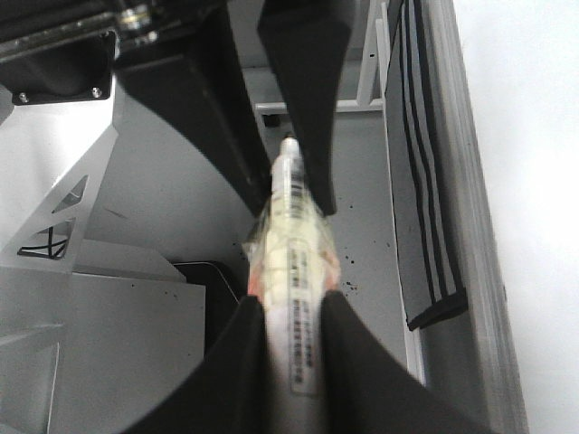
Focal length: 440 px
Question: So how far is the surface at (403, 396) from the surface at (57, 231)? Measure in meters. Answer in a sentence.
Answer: The real-world distance between the surface at (403, 396) and the surface at (57, 231) is approximately 0.552 meters.

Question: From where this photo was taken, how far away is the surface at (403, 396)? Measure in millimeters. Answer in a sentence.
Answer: The surface at (403, 396) sits 70 millimeters from the camera.

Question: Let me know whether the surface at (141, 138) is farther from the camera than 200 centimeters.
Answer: No

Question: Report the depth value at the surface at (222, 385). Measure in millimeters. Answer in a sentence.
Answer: Measured from the camera, the surface at (222, 385) is 74 millimeters away.

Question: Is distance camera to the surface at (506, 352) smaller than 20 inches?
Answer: Yes

